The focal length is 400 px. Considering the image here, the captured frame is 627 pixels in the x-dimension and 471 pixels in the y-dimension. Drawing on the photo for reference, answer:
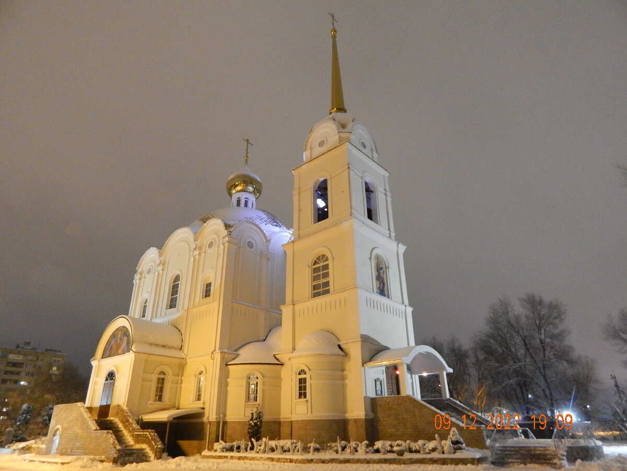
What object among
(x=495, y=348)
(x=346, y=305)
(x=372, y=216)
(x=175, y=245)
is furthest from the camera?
(x=495, y=348)

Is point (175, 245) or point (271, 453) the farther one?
point (175, 245)

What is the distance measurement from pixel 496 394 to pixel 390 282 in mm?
17872

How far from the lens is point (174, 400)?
17.9 m

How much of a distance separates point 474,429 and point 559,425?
17.4 feet

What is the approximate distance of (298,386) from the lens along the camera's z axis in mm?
14266

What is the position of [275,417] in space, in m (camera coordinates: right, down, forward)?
(-1.47, 6.94, 15.45)

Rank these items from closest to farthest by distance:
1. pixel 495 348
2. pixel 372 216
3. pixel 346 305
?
pixel 346 305, pixel 372 216, pixel 495 348

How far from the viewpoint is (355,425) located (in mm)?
12859

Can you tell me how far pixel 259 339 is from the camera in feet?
62.2

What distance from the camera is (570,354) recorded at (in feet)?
82.2

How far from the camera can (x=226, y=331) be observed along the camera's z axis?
58.4ft

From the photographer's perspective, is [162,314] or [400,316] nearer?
[400,316]

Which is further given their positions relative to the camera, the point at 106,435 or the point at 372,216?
the point at 372,216

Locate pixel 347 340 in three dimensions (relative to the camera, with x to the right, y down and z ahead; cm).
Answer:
(120, 368, 1415)

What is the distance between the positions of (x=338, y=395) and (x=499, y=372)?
1739 centimetres

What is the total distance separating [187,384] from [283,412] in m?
5.52

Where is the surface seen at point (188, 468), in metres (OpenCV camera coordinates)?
(-3.66, 6.80, 11.84)

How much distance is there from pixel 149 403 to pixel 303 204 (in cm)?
1083

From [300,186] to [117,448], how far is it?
1261cm

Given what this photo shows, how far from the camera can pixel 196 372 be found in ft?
58.5

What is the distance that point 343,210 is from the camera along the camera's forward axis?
662 inches

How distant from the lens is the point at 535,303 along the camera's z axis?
26.1m
